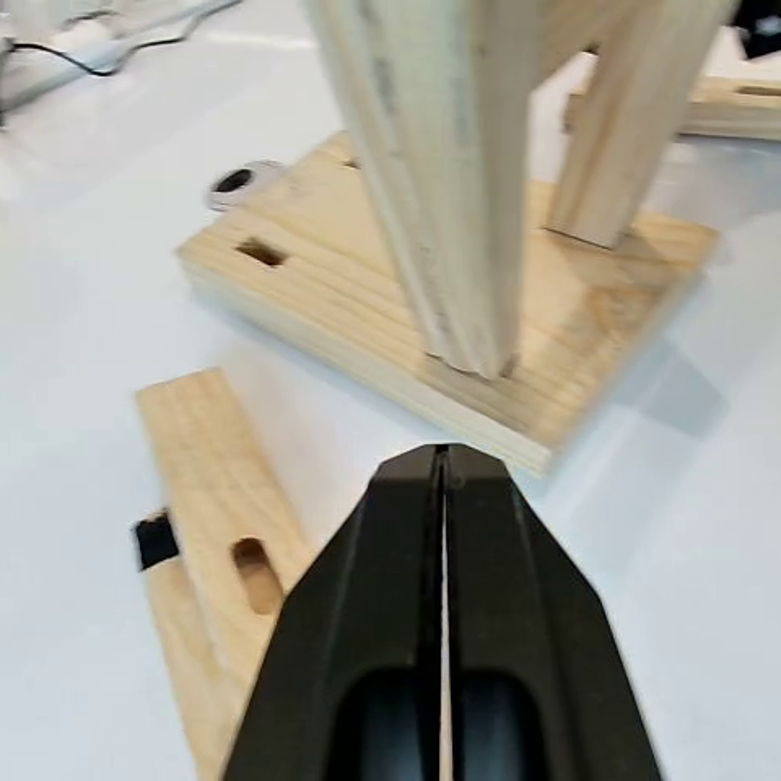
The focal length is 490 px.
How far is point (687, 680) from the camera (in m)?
0.15
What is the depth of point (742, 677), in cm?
14.7
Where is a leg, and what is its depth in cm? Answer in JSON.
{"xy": [633, 106], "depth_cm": 17.8}
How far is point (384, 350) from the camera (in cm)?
20.6
